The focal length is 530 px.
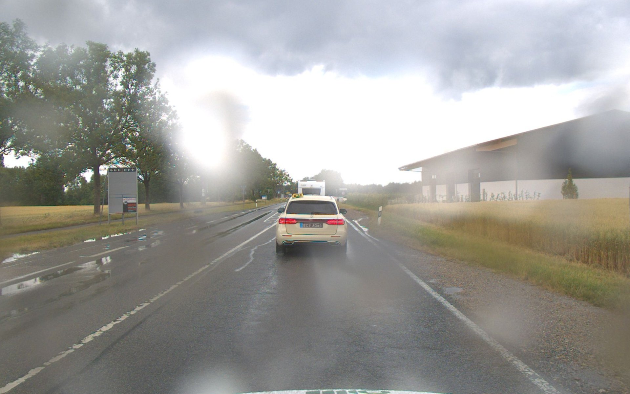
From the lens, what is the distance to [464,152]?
7646cm

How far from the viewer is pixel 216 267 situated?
35.9 feet

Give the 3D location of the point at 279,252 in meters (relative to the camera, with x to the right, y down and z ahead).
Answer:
(-0.99, 1.34, 12.78)

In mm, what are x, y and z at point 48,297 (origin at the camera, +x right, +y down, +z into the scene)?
(-4224, 1531, 8235)

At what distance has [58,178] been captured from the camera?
144ft

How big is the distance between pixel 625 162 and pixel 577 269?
196ft

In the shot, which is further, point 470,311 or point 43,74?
point 43,74

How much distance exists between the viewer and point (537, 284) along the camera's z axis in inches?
383

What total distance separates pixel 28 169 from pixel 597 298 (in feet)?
130

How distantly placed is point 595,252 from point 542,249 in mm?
3056

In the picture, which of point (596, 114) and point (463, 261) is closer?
point (463, 261)

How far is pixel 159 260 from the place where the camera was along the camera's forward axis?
42.3 feet

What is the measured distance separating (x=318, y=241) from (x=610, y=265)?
23.0 ft

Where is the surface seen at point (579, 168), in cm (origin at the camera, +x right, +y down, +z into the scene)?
(3060, -279, 6257)

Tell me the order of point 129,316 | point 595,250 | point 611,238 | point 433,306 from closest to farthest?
1. point 129,316
2. point 433,306
3. point 611,238
4. point 595,250

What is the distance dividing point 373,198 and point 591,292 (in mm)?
61464

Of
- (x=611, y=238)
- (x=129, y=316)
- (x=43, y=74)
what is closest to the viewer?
(x=129, y=316)

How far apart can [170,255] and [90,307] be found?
6.27m

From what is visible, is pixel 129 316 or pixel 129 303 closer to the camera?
pixel 129 316

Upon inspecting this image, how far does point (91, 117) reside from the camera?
1608 inches

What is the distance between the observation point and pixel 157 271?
10844mm

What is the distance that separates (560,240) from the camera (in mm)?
15517

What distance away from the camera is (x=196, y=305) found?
7232mm
